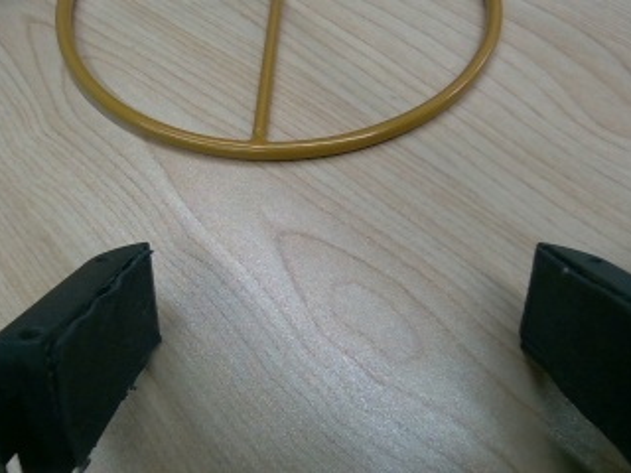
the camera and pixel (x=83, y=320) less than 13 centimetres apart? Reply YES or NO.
YES
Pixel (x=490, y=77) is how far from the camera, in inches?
5.5 inches
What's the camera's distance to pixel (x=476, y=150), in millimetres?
125 millimetres
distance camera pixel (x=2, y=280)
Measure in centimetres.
10.2 centimetres
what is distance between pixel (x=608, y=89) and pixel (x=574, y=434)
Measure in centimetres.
10.8 centimetres
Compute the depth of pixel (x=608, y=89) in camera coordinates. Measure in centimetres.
13.8 centimetres
